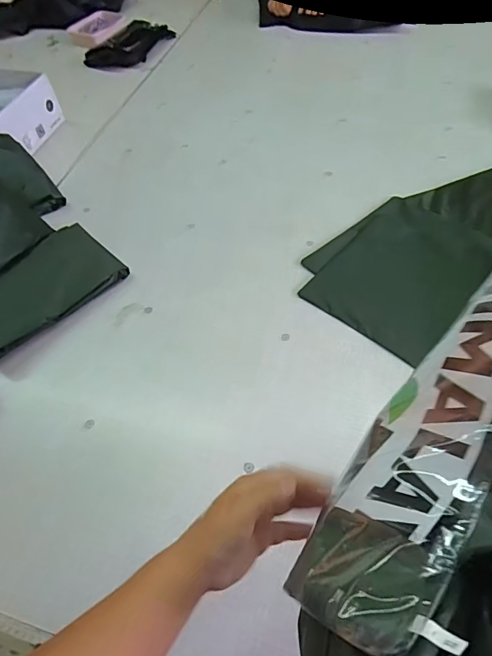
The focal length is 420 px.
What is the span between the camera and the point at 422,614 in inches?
8.53

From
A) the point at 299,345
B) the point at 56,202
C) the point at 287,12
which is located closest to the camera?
the point at 299,345

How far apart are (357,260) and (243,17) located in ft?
4.32

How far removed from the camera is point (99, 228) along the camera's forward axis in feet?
2.88

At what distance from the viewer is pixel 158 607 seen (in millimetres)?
311

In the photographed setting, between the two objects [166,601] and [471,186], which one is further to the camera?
[471,186]

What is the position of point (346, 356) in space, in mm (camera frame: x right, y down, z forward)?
(158, 44, 667)

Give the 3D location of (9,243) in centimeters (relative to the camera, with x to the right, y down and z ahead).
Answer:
(-44.2, -15.9, 79.0)

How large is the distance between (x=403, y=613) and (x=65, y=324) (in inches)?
25.71

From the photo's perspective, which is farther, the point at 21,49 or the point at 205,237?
the point at 21,49

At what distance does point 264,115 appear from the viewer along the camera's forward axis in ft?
3.72

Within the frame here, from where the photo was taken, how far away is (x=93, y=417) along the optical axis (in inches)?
25.10

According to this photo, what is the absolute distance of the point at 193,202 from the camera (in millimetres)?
930

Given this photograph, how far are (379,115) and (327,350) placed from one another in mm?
729

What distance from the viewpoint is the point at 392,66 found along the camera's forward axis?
1222 millimetres

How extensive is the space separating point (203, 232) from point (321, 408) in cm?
44.5

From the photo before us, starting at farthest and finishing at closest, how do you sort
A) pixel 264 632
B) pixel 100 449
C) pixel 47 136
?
pixel 47 136 > pixel 100 449 > pixel 264 632

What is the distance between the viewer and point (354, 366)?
2.139 feet

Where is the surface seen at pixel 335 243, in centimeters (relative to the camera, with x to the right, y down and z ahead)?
(17.3, -16.3, 81.1)

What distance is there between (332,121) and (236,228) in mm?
452

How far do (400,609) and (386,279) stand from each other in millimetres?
575

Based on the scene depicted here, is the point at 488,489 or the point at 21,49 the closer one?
the point at 488,489

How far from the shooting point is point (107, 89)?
1.29 m
